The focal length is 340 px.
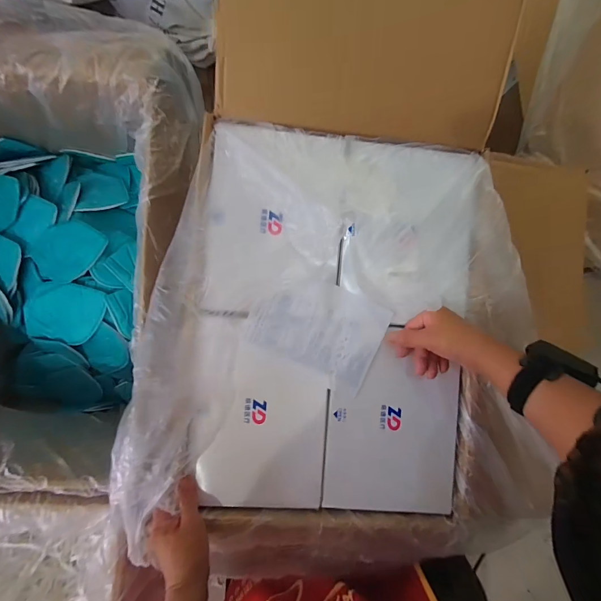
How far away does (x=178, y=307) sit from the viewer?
17.33 inches

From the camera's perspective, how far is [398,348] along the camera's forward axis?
0.480 metres

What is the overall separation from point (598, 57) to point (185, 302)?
0.776 meters

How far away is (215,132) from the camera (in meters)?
0.480

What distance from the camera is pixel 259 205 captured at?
483 millimetres

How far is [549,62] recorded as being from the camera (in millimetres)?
628

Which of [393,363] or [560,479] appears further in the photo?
[393,363]

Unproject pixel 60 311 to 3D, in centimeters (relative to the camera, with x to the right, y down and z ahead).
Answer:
(-43.9, 2.0, 62.0)

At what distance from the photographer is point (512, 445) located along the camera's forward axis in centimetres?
49.2

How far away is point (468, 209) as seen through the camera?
1.587 feet

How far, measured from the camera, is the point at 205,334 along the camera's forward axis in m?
0.457

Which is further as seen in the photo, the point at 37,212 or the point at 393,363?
the point at 37,212

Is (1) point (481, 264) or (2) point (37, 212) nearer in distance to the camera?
(1) point (481, 264)

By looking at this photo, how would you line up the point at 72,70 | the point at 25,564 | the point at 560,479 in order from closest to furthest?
the point at 560,479 < the point at 72,70 < the point at 25,564

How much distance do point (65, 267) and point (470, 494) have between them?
0.756 metres

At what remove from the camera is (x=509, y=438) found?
493 mm

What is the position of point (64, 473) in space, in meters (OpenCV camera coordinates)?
(-0.322, 0.236, 0.461)

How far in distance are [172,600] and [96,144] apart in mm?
709

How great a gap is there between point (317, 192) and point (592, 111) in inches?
20.83

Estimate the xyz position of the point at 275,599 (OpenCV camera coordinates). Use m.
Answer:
(-0.038, 0.451, 0.510)

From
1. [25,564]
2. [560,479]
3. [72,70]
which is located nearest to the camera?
[560,479]

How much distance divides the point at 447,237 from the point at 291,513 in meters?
0.445

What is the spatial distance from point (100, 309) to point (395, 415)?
54.8 centimetres
